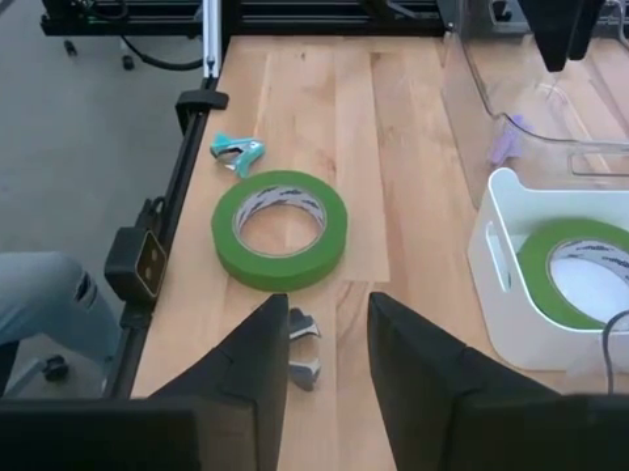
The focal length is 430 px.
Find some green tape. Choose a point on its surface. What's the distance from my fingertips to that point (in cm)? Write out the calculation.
Where the fingertips would meet: pixel (331, 311), depth ≈ 10.9 cm
Green tape: pixel (281, 274), depth ≈ 34.3 cm
Forward = object depth − fingertip depth = 34.3 − 10.9 = 23.4 cm
Right of the fingertips ≈ -1.8 cm
Down from the fingertips ≈ 1.0 cm
Distance = √(forward² + right² + down²) = √(23.4² + (-1.8)² + 1.0²) = 23.5 cm
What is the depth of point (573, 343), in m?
0.25
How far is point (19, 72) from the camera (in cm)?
217.8
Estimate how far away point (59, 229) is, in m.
1.52
